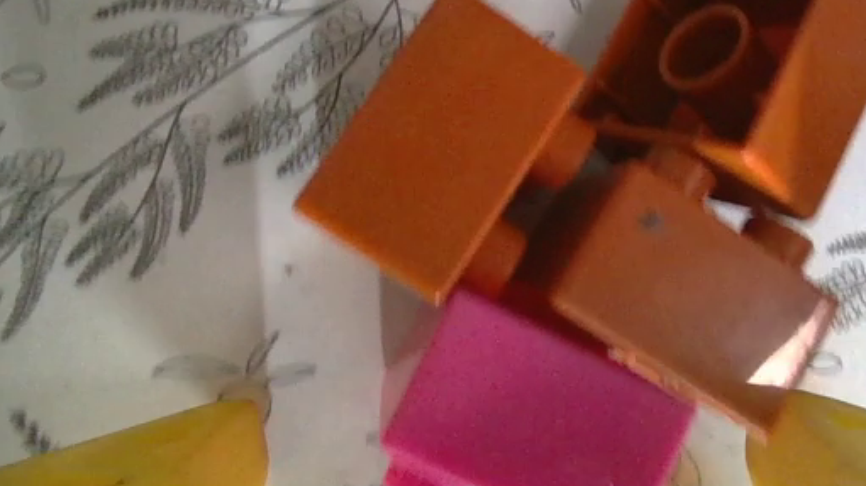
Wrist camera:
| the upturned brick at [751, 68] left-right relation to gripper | right |
